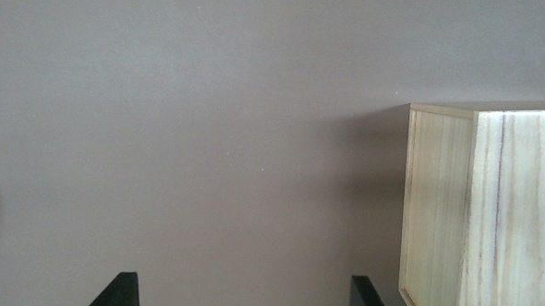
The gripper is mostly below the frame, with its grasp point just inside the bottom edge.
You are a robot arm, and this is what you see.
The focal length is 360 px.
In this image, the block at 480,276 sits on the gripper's right.
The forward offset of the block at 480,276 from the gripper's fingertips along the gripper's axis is 25.8 centimeters.
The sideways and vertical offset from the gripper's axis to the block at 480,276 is 26.6 centimeters to the right and 10.1 centimeters down.
